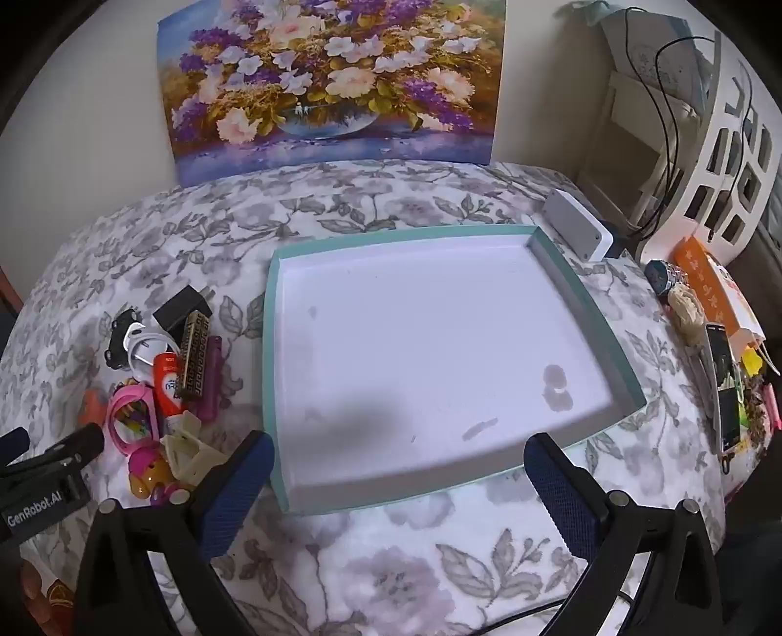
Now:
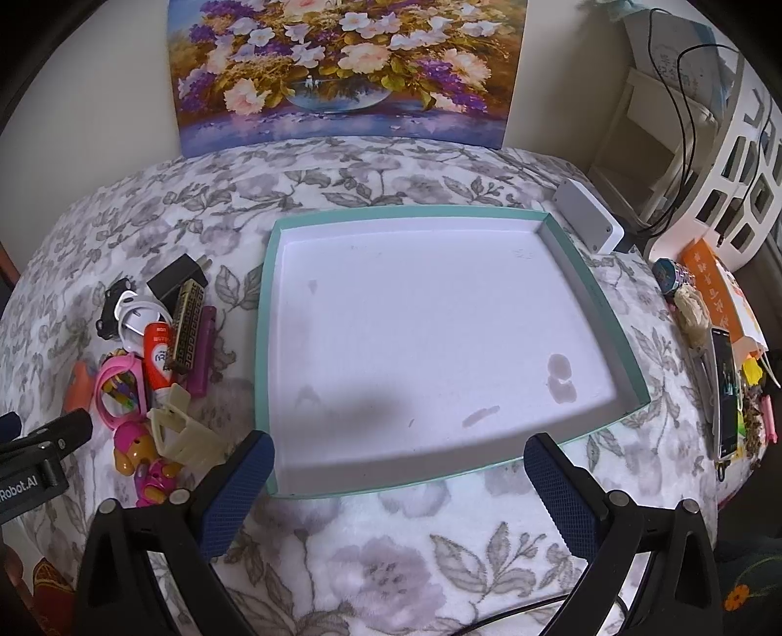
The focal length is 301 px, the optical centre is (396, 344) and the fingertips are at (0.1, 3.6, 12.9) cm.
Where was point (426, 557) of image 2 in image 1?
[433, 565]
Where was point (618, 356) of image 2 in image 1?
[612, 361]
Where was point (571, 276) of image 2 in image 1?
[563, 286]
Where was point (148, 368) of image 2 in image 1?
[159, 396]
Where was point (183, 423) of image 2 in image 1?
[196, 448]
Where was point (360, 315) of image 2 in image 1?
[360, 337]
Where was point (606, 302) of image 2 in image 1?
[597, 309]
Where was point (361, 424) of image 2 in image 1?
[365, 441]
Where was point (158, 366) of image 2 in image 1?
[168, 395]
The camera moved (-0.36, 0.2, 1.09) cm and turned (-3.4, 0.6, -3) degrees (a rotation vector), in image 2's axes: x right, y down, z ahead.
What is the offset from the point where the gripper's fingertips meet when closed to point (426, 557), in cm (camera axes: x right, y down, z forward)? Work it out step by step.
Same point in image 1: (433, 565)
Lens distortion: too large to triangulate
Depth ≈ 15.2 cm
Right of the camera ≈ 1.9 cm
Down from the camera ≈ 13.1 cm
Offset = (right, down, depth) − fingertips = (1.9, 13.1, 15.2) − (0.1, 3.6, 12.9) = (1.8, 9.5, 2.3) cm
Would closing now pinch that exact spot? no
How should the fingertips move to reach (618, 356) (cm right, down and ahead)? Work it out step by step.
Same point in image 1: (612, 361)
Lens distortion: too large to triangulate
Depth ≈ 21.6 cm
Right of the camera ≈ 19.9 cm
Down from the camera ≈ 1.0 cm
Offset = (right, down, depth) − fingertips = (19.9, 1.0, 21.6) − (0.1, 3.6, 12.9) = (19.8, -2.6, 8.7) cm
Would closing now pinch that exact spot? no
